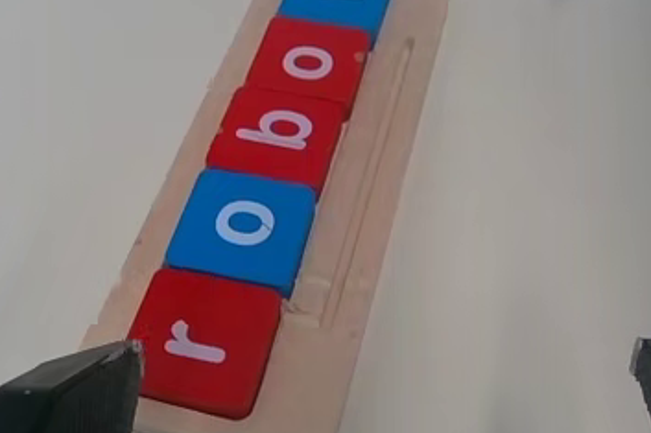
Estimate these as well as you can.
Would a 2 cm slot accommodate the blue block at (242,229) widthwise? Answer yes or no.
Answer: No.
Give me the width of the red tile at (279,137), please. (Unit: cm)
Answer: 3.2 cm.
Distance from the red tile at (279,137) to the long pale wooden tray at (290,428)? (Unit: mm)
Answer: 82 mm.
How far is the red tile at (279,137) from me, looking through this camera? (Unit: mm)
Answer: 198 mm.
